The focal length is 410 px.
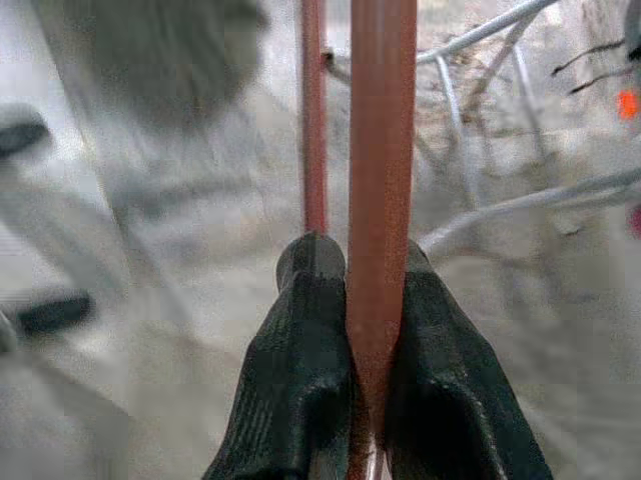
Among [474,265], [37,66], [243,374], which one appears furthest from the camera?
[474,265]

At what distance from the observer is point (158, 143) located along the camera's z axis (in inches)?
30.08

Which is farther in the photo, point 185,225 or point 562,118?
point 562,118

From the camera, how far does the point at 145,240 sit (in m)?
0.74

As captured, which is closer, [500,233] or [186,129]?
[186,129]

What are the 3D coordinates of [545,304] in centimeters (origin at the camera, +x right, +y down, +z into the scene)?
(57.0, 17.4, 102.5)

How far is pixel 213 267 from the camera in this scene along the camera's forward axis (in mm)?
775

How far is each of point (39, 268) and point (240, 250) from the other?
1.097 feet

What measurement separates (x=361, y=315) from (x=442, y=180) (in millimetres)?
952

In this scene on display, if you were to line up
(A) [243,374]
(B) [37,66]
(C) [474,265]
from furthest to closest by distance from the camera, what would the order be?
(C) [474,265] → (B) [37,66] → (A) [243,374]

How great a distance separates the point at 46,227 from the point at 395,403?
0.79 m

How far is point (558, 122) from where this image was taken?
3.671 feet

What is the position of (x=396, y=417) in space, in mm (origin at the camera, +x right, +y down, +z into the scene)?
(12, 27, 61)

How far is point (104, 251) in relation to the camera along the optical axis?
2.342ft

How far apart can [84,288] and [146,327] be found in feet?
0.40

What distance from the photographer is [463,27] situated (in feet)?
3.39

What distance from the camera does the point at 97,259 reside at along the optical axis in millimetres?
709

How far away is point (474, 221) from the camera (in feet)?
2.65

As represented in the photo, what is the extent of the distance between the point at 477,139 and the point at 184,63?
69.3cm

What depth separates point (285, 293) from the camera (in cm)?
7.1

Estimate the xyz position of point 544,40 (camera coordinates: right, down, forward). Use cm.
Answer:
(62.7, -54.5, 113.2)

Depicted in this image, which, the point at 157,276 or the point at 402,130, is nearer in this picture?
the point at 402,130

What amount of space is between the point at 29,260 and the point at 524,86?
1.15 m
